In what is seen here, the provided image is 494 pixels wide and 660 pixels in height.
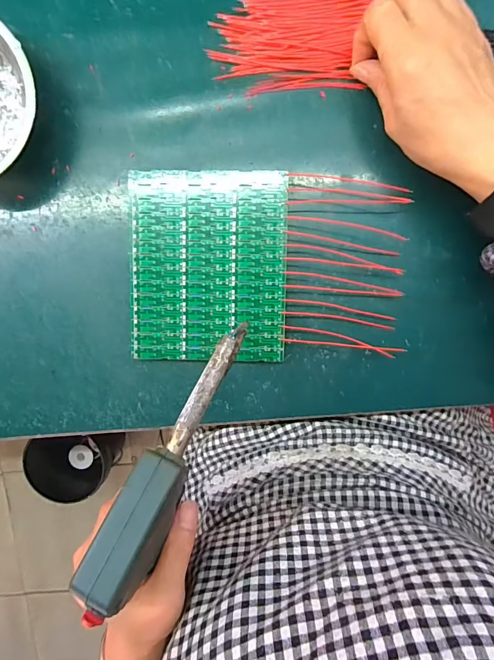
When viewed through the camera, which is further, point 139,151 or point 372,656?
point 139,151

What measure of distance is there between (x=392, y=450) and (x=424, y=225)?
0.21m

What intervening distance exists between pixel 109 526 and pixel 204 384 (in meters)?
0.09

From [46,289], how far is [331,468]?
11.78 inches

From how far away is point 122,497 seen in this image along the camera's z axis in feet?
0.68

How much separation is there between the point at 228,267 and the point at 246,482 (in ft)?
0.69

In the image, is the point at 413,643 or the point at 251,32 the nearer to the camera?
the point at 413,643

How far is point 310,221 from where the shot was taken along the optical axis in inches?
12.11

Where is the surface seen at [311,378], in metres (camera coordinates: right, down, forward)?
(0.055, 0.042, 0.320)

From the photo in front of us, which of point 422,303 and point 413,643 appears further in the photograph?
point 422,303

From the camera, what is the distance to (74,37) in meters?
0.29

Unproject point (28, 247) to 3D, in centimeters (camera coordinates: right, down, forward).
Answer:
(-18.5, -7.0, 31.6)

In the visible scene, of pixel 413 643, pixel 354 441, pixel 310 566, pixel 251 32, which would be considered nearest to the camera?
pixel 413 643

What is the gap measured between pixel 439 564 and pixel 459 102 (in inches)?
10.98

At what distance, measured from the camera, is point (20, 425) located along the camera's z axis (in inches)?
13.20

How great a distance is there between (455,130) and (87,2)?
29.5 cm

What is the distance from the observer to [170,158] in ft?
1.00

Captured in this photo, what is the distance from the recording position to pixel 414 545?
23.6 cm

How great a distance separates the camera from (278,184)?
29.4 centimetres

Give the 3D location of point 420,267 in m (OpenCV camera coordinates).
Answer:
(0.142, -0.051, 0.305)

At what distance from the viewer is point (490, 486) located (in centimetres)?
40.0

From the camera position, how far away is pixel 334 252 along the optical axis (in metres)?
0.31

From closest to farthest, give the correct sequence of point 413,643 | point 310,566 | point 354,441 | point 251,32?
point 413,643 → point 310,566 → point 251,32 → point 354,441
